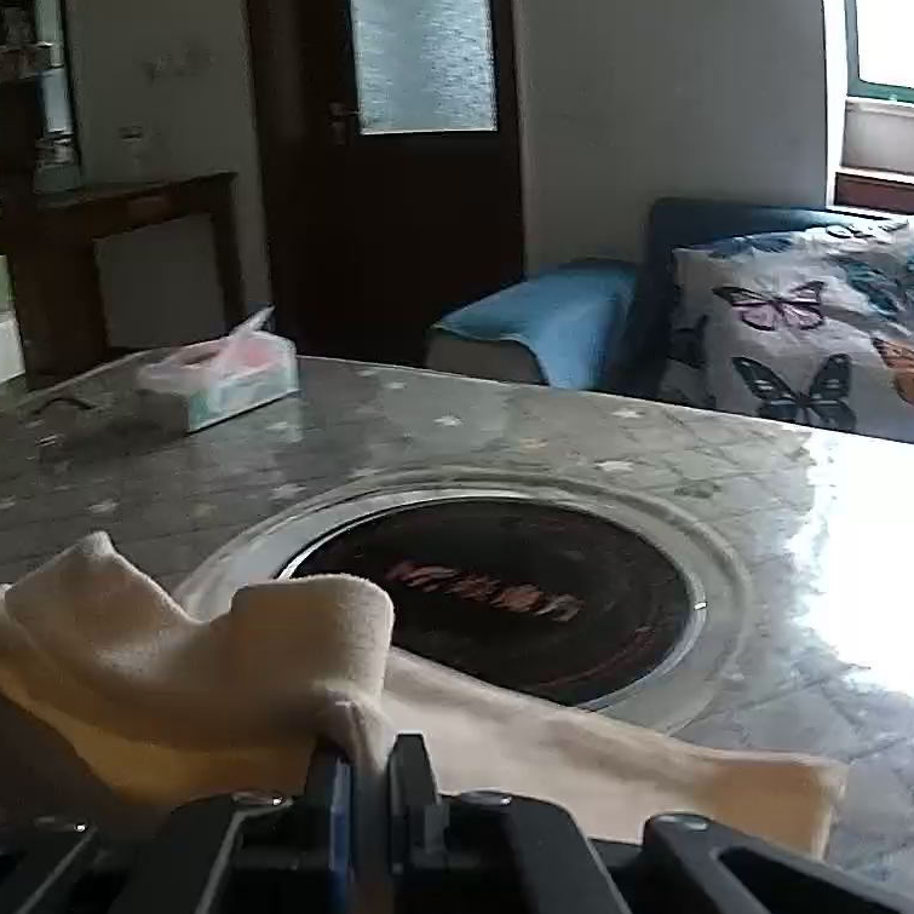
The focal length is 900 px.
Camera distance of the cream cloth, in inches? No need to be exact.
~7 inches
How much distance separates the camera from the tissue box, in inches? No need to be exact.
~29 inches
